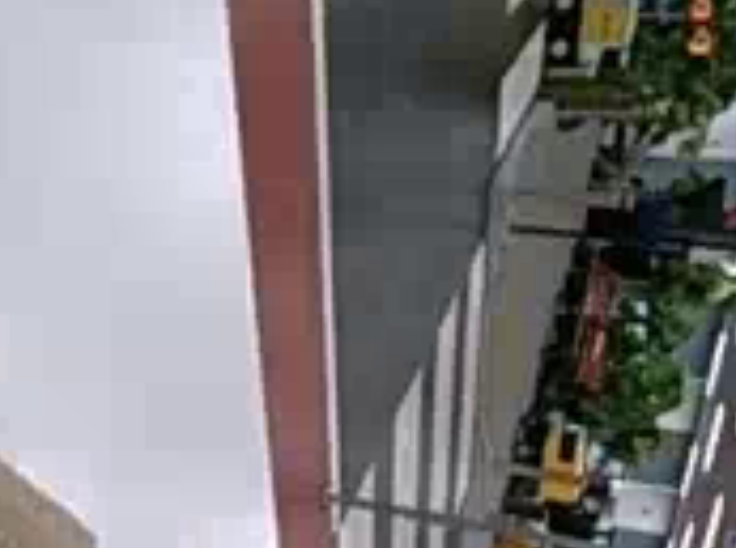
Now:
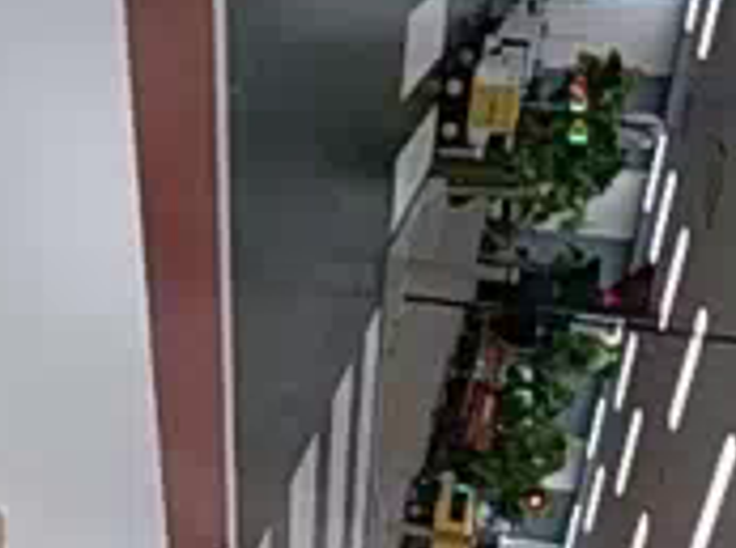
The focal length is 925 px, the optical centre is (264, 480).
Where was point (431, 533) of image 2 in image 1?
[540, 473]
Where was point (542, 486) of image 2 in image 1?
[657, 425]
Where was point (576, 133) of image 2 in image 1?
[698, 44]
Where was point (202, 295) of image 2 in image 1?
[300, 224]
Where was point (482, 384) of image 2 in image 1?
[593, 320]
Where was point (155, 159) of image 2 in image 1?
[250, 81]
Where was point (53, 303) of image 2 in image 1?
[137, 147]
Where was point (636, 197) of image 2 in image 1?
out of view
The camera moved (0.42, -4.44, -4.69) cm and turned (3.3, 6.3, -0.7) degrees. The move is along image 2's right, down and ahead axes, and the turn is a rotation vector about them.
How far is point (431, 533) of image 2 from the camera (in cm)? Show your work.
Same point in image 1: (540, 473)
Lens distortion: small
Corrected for the turn = (540, 473) rotated by (-3.3, -6.3, 0.7) degrees = (432, 529)
Disparity in y = 529 - 533 = -4 px, too small to triangulate
Estimated depth ≈ 913.2 cm
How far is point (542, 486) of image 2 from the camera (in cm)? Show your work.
Same point in image 1: (657, 425)
Lens distortion: small
Corrected for the turn = (657, 425) rotated by (-3.3, -6.3, 0.7) degrees = (542, 483)
Disparity in y = 483 - 486 = -3 px, too small to triangulate
Estimated depth ≈ 1030.7 cm
